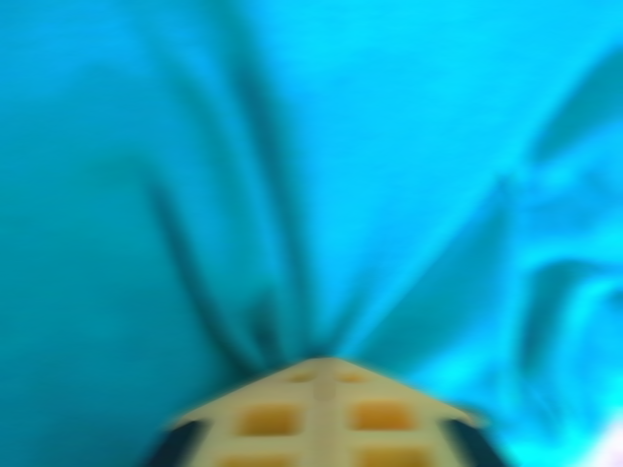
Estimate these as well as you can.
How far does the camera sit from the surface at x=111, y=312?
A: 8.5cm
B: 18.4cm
A
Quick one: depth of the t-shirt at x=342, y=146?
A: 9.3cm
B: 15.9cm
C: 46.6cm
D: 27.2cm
A
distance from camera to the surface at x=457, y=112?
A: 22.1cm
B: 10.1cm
B
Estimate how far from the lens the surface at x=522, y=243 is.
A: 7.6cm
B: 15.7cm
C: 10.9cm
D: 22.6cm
C
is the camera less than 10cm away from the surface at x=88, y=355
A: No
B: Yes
B
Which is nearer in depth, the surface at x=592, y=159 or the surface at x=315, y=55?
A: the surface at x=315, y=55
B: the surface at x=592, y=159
A
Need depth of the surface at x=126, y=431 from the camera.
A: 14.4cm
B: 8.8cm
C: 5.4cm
B
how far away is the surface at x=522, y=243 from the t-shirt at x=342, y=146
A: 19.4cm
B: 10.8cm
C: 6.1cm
C
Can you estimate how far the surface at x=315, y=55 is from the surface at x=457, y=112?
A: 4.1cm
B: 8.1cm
A
